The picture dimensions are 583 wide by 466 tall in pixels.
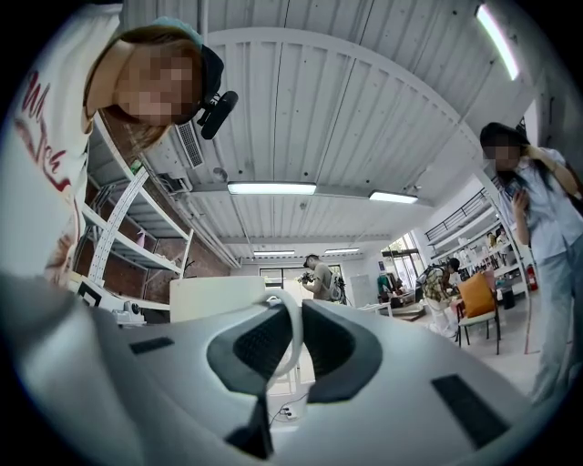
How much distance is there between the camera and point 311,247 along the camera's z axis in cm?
473.8

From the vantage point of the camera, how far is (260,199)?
8.420 ft

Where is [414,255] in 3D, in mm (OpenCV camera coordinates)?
(5656, 1110, 5329)

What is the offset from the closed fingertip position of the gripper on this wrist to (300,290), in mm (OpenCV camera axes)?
(158, 2150, 4820)

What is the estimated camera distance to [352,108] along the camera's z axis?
125.1 centimetres

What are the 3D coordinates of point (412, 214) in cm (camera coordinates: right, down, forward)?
(341.2, -52.2, 333.8)

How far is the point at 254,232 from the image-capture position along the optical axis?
3.595 m

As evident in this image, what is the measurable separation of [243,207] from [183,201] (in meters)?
1.146

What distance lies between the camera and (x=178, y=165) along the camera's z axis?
1.335 metres

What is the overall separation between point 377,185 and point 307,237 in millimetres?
2351

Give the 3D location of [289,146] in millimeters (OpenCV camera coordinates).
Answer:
(-94, -1155, 1694)

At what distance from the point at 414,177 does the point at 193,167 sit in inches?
149.05

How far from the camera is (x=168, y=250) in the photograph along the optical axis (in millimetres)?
1852

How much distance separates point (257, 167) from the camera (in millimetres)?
1930

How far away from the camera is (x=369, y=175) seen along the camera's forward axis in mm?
2177

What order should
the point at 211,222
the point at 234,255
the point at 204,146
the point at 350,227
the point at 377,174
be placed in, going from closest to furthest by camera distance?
the point at 204,146 < the point at 377,174 < the point at 211,222 < the point at 350,227 < the point at 234,255

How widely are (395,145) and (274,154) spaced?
185.3 centimetres

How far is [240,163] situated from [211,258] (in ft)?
9.667

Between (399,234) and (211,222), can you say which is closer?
(211,222)

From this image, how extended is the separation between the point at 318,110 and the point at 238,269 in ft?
17.619

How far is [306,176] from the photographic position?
215.9 cm

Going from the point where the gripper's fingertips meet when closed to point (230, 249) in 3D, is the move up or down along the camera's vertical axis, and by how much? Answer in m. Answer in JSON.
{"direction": "down", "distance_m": 0.556}

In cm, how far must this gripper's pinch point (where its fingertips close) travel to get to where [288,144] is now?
198.3

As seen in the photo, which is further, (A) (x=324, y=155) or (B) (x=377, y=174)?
(B) (x=377, y=174)

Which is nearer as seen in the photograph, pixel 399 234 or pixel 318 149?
pixel 318 149

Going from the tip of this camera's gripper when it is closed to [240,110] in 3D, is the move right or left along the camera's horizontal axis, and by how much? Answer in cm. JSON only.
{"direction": "left", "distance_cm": 62.1}

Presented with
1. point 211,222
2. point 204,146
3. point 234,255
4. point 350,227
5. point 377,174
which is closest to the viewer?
point 204,146
